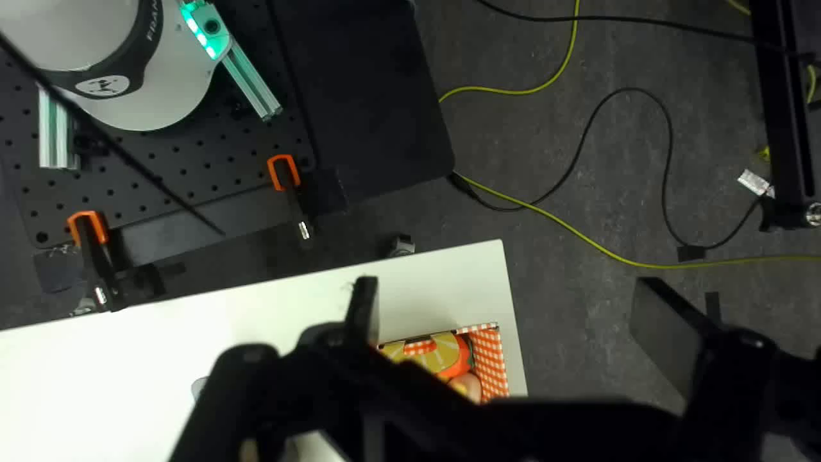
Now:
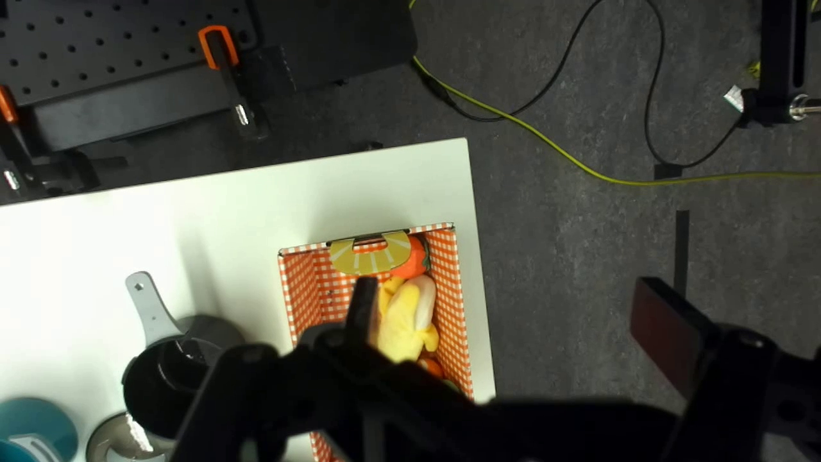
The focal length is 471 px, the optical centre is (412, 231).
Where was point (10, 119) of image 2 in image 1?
[102, 240]
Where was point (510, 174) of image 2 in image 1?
[535, 261]
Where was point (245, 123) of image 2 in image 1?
[306, 237]
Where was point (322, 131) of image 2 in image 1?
[353, 225]
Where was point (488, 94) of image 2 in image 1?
[509, 186]
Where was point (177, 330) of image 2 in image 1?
hidden
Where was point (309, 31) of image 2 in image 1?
[360, 154]
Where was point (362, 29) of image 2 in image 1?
[406, 150]
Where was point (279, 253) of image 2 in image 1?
hidden
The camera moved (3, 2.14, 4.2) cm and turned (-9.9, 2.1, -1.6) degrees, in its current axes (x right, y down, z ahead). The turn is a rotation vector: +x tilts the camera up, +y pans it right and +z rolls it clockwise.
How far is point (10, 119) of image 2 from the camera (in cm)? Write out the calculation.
Match in image 1: (102, 240)
Lens distortion: small
Without the rotation = (102, 240) rotated by (9.9, -2.1, 1.6) degrees = (73, 148)
Shift in x = 73 - 10 = 63 px
Pixels from centre = 73 - 412 = -339 px
Depth = (focal length * move right - pixels from centre * move ahead) / shift = (471 * 3 - (-339) * 4.2) / 63 = (1413 - (-1423.8)) / 63 = 2836.8 / 63 = 45.0 cm
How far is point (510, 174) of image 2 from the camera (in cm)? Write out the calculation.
Match in image 1: (535, 261)
Lens distortion: small
Without the rotation = (535, 261) rotated by (9.9, -2.1, 1.6) degrees = (517, 183)
Shift in y = 183 - 174 = 9 px, too small to triangulate
Estimated depth ≈ 139.7 cm
